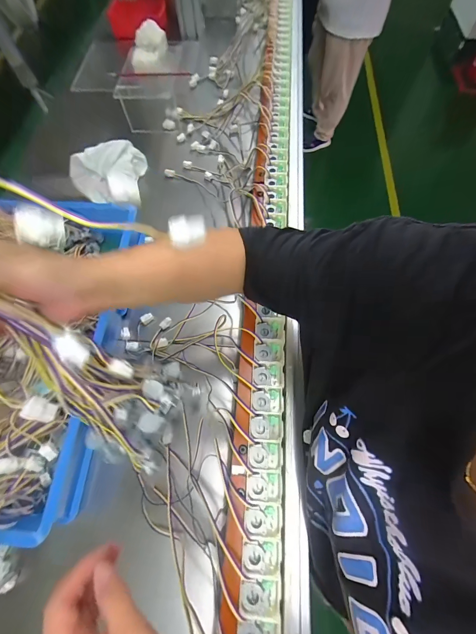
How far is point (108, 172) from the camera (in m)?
0.727
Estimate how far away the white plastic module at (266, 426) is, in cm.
39.7
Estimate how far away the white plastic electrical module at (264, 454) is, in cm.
38.2
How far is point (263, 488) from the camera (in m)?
0.357
